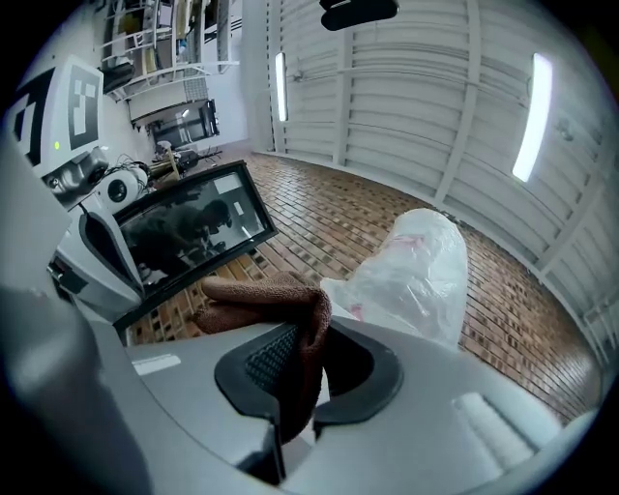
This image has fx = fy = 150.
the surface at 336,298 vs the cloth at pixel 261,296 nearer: the cloth at pixel 261,296
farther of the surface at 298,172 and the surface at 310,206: the surface at 298,172
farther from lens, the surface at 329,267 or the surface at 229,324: the surface at 329,267
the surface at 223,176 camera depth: 54.0 cm
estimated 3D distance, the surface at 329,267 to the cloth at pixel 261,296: 60.5 cm
